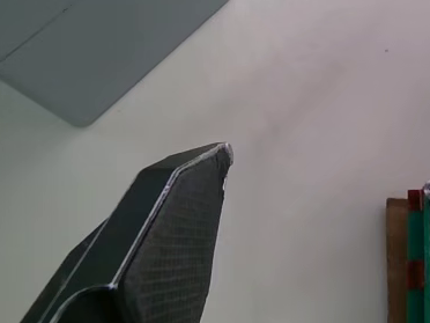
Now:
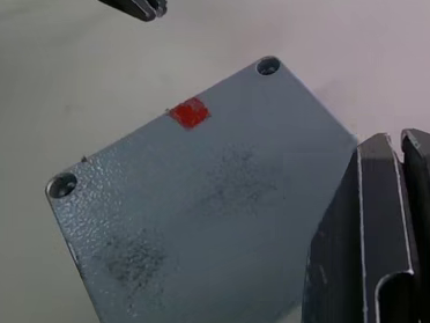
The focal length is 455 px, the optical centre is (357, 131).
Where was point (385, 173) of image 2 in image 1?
on the gripper
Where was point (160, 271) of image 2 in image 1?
out of view
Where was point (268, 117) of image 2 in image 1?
out of view
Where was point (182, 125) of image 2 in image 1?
out of view
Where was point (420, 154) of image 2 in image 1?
on the gripper
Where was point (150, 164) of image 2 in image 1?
out of view
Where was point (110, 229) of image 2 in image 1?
out of view
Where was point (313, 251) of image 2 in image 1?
on the gripper
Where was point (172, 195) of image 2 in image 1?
out of view
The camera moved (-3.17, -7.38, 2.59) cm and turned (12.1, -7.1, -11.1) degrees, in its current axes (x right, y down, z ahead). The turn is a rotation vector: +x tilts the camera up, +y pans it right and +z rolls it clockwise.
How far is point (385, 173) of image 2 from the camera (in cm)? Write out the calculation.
Same point in image 1: it moves with the camera, so can't triangulate
Depth ≈ 7.7 cm
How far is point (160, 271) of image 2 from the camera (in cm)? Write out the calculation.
Same point in image 1: out of view, so can't triangulate
Depth ≈ 10.6 cm
